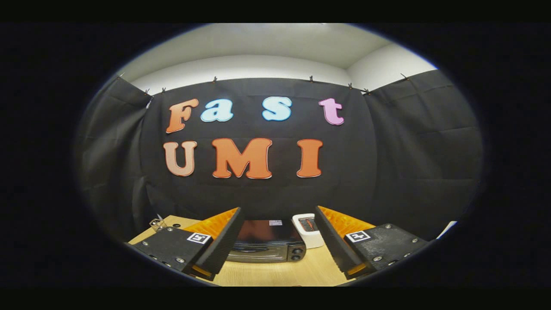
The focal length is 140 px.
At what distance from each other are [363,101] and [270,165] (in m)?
1.082

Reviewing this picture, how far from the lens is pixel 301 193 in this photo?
94.9cm

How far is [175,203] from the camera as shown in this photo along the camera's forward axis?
0.886 m

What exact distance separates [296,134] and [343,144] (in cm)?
37.1

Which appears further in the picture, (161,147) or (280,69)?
(280,69)

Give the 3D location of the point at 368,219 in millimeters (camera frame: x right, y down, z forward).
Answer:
(795, 600, 954)

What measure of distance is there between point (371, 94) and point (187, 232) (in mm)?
1586

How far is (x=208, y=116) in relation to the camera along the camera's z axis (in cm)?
92.6

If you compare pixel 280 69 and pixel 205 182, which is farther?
pixel 280 69

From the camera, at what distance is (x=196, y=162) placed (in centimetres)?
91.0

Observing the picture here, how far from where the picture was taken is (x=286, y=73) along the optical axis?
1522mm

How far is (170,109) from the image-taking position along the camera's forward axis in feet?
2.903

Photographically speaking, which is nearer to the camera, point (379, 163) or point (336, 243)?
point (336, 243)

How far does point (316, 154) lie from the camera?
3.147ft

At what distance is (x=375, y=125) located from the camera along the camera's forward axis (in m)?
1.020

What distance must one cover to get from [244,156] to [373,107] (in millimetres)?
1232

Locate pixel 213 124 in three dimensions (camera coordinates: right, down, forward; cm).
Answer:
(-48.2, -30.8, 92.6)
